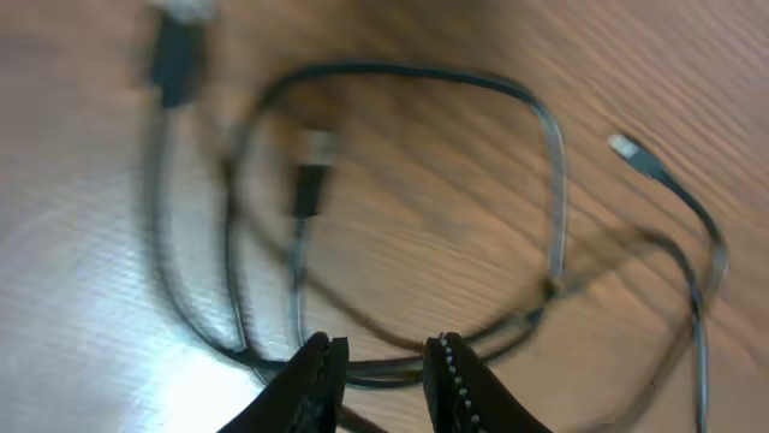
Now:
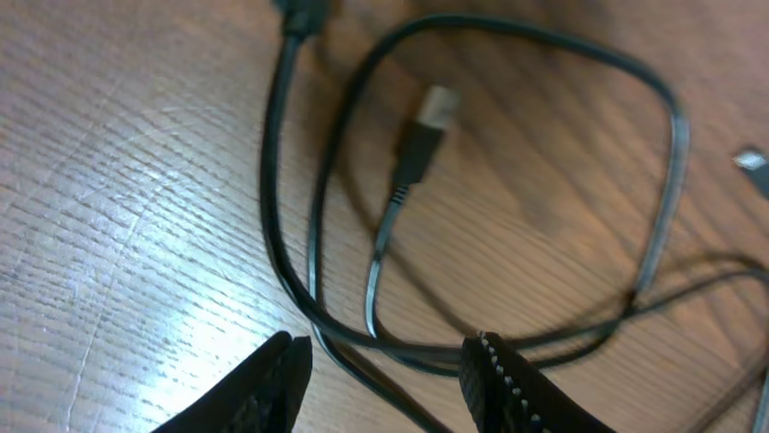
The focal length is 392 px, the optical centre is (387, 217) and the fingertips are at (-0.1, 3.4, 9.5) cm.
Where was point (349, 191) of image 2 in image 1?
[255, 232]
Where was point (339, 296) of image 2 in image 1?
[264, 331]
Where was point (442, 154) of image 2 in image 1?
[338, 187]
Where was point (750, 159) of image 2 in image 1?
[625, 146]
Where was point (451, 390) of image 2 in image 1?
[395, 400]
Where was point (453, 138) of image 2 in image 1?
[346, 172]
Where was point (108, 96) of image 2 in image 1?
out of view
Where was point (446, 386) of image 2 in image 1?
[390, 398]
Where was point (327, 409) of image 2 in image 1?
out of view
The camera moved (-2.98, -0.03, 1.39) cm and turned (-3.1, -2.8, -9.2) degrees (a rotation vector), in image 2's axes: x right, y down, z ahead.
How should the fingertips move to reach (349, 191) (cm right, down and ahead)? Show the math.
Match in image 1: (255, 232)
Lens distortion: small
With the camera's turn undone = (255, 232) rotated by (3.1, 2.8, 9.2) degrees = (277, 191)
Shift in x = 277 − 349 = -72 px
Pixels from centre = 277 − 387 = -110 px
Depth = (focal length × move right − pixels from centre × move ahead) / shift = (392 × (-2.98) − (-110) × 1.39) / (-72) = (-1168.16 − (-152.9)) / (-72) = -1015.26 / (-72) = 14.1 cm
Right of the camera = (x − centre x) × depth / focal length = (349 − 387) × 14.1 / 392 = -1.4 cm
Down from the camera = (y − centre y) × depth / focal length = (191 − 217) × 14.1 / 392 = -0.9 cm
Offset = (right, down, depth) − fingertips = (-1.4, -0.9, 14.1) − (-0.1, 3.4, 9.5) = (-1.3, -4.3, 4.6) cm
Between the fingers? no
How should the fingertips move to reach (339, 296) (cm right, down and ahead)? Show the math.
Match in image 1: (264, 331)
Lens distortion: small
With the camera's turn undone = (264, 331) rotated by (3.1, 2.8, 9.2) degrees = (272, 288)
Shift in x = 272 − 339 = -67 px
Pixels from centre = 272 − 387 = -115 px
Depth = (focal length × move right − pixels from centre × move ahead) / shift = (392 × (-2.98) − (-115) × 1.39) / (-67) = (-1168.16 − (-159.85)) / (-67) = -1008.31 / (-67) = 15.0 cm
Right of the camera = (x − centre x) × depth / focal length = (339 − 387) × 15.0 / 392 = -1.8 cm
Down from the camera = (y − centre y) × depth / focal length = (296 − 217) × 15.0 / 392 = 3.0 cm
Offset = (right, down, depth) − fingertips = (-1.8, 3.0, 15.0) − (-0.1, 3.4, 9.5) = (-1.7, -0.4, 5.5) cm
Between the fingers? no
